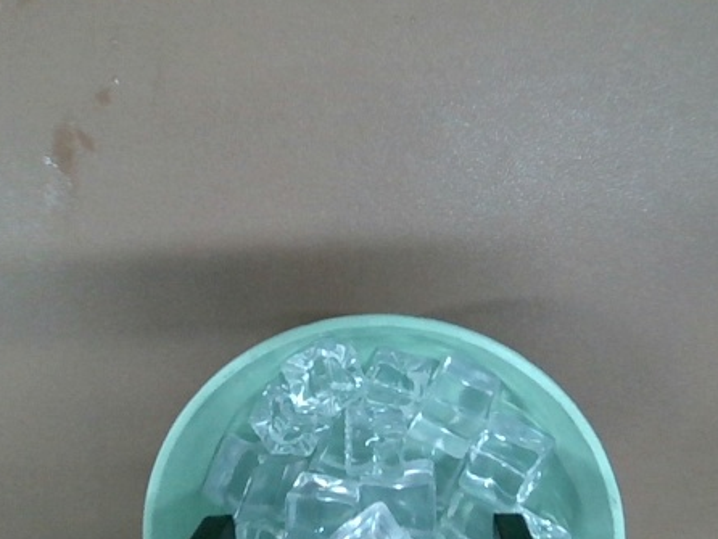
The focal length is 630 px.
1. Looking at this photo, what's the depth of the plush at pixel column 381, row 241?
I can't spot any plush.
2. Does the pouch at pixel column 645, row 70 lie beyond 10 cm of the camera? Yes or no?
I can't spot any pouch.
3. Tell me how far into the scene point column 60, row 271 sits, measured from the camera.
22.6 cm
